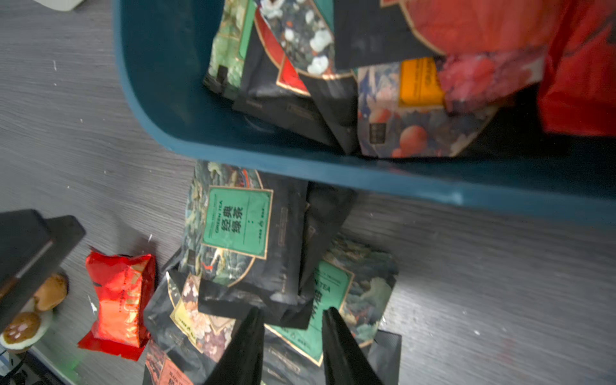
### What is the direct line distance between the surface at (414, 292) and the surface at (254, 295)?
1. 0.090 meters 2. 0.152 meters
1. 0.090 meters

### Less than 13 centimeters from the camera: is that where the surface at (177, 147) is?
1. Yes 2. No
1. Yes

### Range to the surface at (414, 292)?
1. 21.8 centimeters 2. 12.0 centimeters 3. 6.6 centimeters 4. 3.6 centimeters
2. 12.0 centimeters

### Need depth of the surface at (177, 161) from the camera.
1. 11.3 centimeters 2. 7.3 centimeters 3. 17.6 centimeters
3. 17.6 centimeters

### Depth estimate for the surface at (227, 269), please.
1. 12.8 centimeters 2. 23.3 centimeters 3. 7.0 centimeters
1. 12.8 centimeters

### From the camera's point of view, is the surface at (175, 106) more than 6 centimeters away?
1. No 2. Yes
2. Yes

